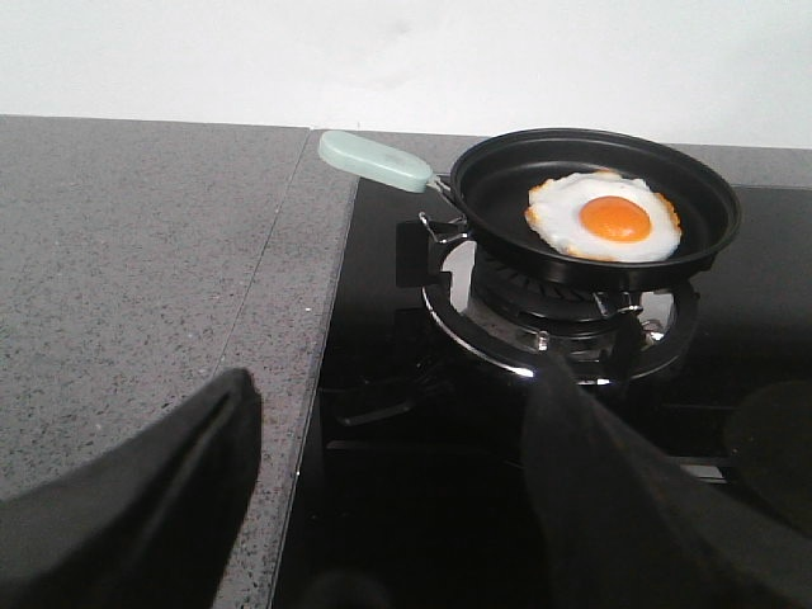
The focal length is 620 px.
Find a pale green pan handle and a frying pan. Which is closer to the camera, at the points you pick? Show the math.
Pale green pan handle: at (357, 155), depth ≈ 34.7 cm
Frying pan: at (495, 174), depth ≈ 42.3 cm
Depths: 34.7 < 42.3
Answer: pale green pan handle
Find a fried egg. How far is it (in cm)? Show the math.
Pixel: (607, 216)
Edge pixels: (525, 211), (677, 219)
Size in the image = sqrt((677 - 525)^2 + (219 - 211)^2) = 152 px
Real size ≈ 8.9 cm
Distance from the camera = focal length * real size / size in the image = 620 * 8.9 / 152 = 36.3 cm
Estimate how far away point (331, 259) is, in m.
0.46
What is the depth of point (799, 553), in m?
0.07
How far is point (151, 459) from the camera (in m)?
0.08
